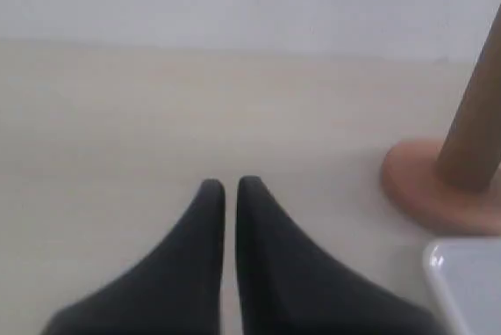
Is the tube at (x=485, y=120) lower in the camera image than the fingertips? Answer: no
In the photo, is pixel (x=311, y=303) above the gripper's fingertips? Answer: no
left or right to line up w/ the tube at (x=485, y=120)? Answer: right
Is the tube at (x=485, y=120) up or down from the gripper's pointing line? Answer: down
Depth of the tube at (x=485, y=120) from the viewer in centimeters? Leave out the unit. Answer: 37.3
